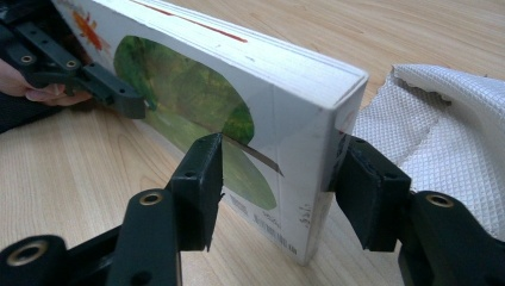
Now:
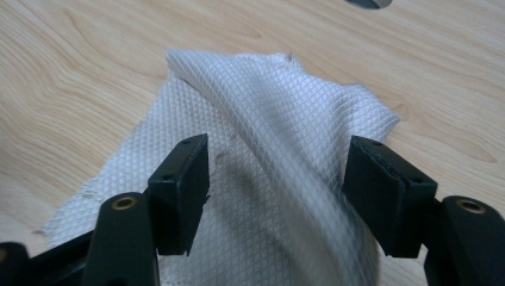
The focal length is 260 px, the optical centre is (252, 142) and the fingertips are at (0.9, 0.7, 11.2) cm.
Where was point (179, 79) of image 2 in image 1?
[394, 84]
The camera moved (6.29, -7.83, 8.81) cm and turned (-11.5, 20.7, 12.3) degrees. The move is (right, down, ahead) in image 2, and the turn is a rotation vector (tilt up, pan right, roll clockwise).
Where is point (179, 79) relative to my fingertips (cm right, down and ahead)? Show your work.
Match in image 1: (394, 84)
Lens distortion: small
Corrected for the turn = (394, 84) rotated by (11.5, -20.7, -12.3) degrees = (275, 17)
Parallax in x = 275 - 179 = 96 px
Pixels from centre = 275 - 252 = 23 px
Depth = (focal length × move right - pixels from centre × move ahead) / parallax = (260 × 6.29 - 23 × 8.81) / 96 = (1635.4 - 202.63) / 96 = 1432.77 / 96 = 14.9 cm
Right of the camera = (x - centre x) × depth / focal length = (179 - 252) × 14.9 / 260 = -4.2 cm
Down from the camera = (y - centre y) × depth / focal length = (79 - 142) × 14.9 / 260 = -3.6 cm
Offset = (right, down, depth) - fingertips = (-4.2, -3.6, 14.9) - (0.9, 0.7, 11.2) = (-5.1, -4.3, 3.7) cm
Between the fingers? no
